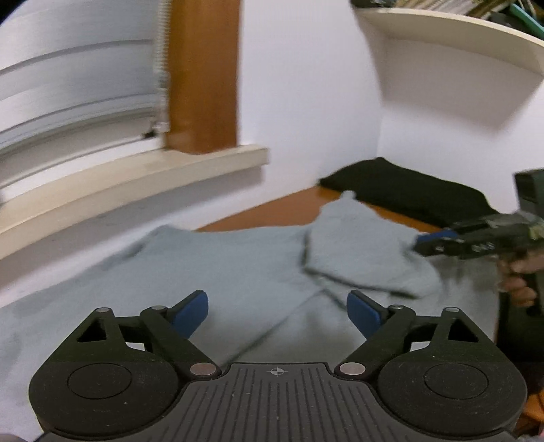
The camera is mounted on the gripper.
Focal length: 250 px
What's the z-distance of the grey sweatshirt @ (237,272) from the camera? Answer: 26.9 cm
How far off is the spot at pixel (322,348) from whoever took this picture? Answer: 19.0 cm
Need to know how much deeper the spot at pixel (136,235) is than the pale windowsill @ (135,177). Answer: 6.1 cm
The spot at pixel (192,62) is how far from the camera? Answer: 26.7 cm
